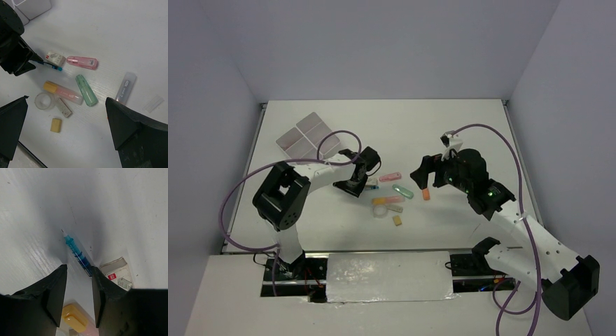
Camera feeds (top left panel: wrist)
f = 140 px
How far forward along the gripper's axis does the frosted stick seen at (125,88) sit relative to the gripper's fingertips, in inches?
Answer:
approx. 4.1 inches
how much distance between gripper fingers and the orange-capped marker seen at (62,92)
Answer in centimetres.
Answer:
approx. 20.8 centimetres
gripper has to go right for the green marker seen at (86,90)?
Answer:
yes
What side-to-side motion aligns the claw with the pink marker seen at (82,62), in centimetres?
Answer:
3.3 centimetres right
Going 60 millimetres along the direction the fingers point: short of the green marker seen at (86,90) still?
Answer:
yes
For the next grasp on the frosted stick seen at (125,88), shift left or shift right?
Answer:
right
